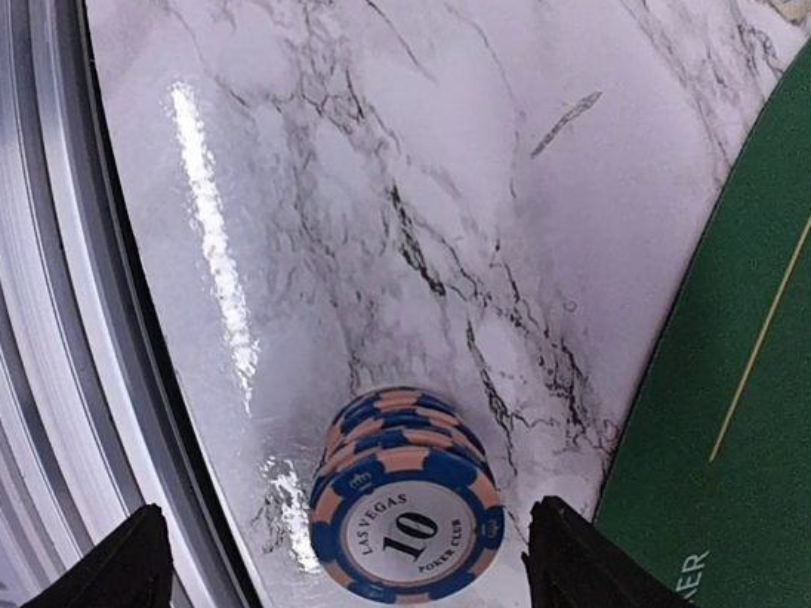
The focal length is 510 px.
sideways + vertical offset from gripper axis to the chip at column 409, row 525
Right 1.1cm / up 0.2cm.
